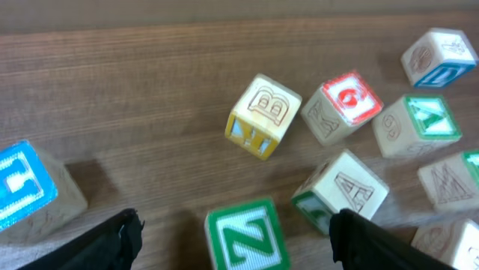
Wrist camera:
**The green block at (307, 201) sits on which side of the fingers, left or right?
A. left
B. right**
B

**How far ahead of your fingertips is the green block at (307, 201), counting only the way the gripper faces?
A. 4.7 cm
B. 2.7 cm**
B

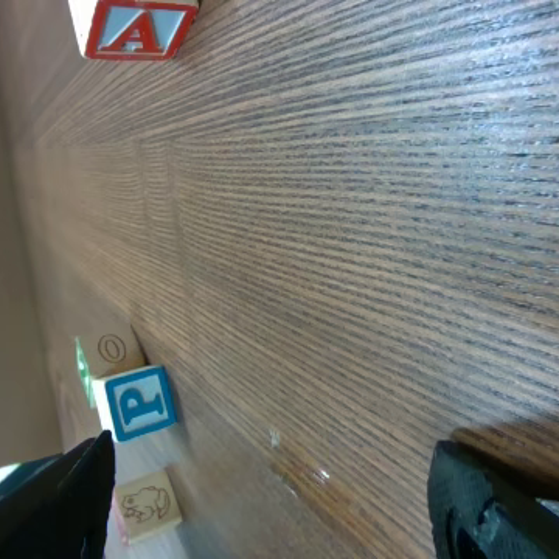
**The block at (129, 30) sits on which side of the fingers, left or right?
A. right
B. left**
B

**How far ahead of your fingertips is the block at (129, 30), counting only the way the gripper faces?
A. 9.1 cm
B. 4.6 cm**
A

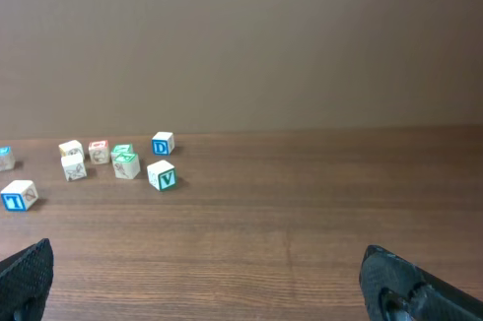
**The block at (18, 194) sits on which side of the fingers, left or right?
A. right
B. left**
B

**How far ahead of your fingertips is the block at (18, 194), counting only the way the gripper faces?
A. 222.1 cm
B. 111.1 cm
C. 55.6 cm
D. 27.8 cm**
D

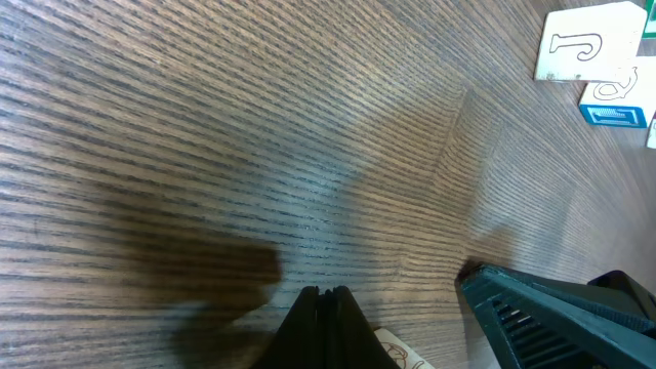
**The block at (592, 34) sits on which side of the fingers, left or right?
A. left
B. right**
B

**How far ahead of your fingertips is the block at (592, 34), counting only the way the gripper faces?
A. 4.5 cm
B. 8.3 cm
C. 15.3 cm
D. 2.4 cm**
B

